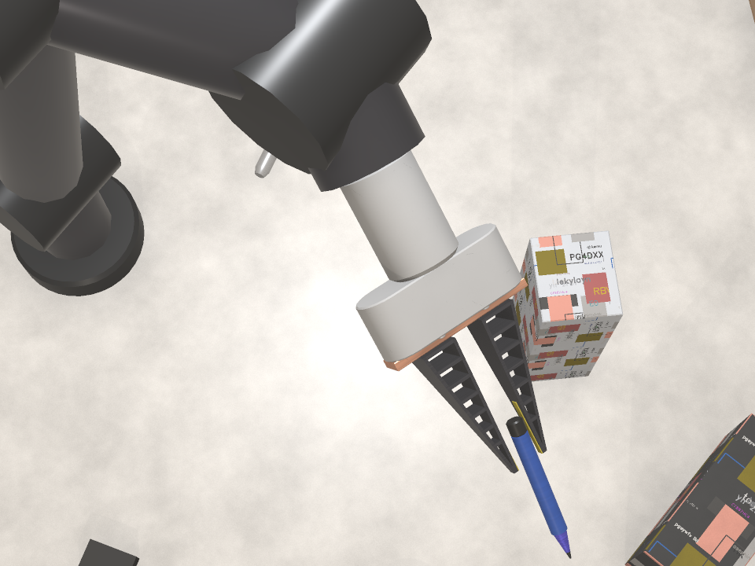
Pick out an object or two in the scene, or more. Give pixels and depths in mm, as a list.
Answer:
- box [567, 303]: 1022 mm
- marker [539, 481]: 819 mm

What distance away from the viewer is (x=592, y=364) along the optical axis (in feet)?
3.799

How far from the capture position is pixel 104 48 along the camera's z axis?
0.683m

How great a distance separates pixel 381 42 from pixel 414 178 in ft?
0.274

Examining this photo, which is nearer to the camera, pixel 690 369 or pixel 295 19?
pixel 295 19

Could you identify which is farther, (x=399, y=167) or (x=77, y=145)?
(x=77, y=145)

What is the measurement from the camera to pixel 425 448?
3.862 ft

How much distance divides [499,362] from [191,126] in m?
0.592

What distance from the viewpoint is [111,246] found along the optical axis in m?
1.208

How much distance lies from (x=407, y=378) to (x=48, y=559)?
0.364 m

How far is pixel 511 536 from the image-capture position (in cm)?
115.0

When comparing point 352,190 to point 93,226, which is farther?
point 93,226

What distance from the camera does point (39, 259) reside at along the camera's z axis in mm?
1204

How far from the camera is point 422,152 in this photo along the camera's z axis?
127.5 cm

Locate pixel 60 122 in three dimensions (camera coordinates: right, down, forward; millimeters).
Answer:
(-216, -110, 873)

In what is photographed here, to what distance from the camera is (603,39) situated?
4.315 ft

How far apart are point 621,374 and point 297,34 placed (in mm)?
605

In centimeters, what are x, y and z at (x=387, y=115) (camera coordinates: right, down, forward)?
(0.6, -9.6, 73.5)
